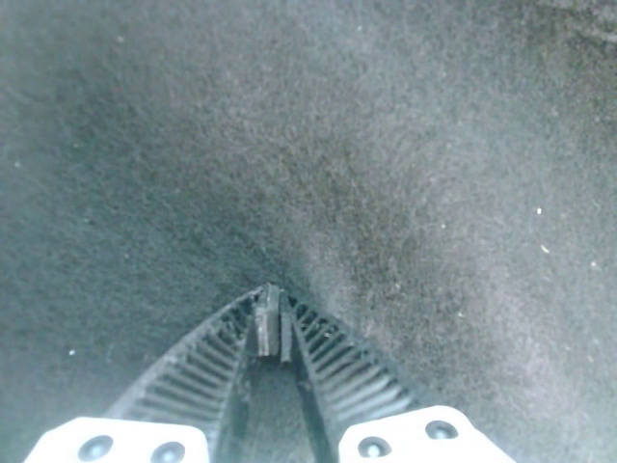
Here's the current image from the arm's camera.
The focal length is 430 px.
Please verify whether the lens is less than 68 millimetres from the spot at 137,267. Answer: No
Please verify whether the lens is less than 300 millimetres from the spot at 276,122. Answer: Yes
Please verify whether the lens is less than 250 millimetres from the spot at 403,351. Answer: Yes
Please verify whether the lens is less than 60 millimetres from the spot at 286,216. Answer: No
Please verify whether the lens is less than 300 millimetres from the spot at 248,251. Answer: Yes
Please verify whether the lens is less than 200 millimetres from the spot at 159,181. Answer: Yes
